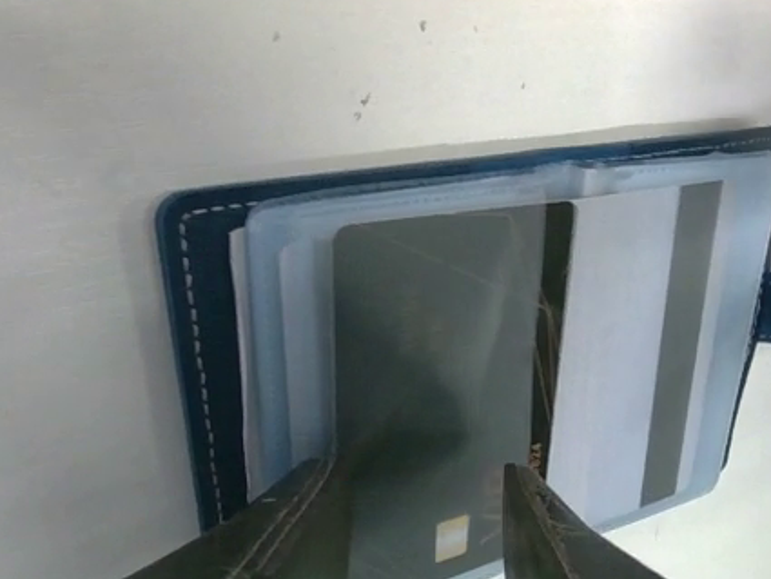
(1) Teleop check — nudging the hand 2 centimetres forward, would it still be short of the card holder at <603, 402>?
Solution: Yes.
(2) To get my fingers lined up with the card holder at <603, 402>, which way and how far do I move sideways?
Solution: Roughly 4.3 centimetres to the right.
